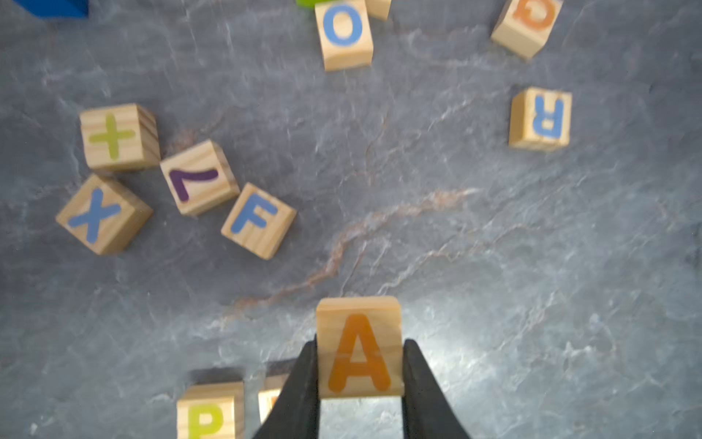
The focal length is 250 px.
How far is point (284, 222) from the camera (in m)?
0.138
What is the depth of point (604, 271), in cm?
16.4
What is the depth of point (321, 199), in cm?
15.4
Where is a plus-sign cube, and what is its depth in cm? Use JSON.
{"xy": [120, 134], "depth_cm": 13.4}
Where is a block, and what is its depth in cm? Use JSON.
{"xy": [359, 323], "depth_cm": 8.5}
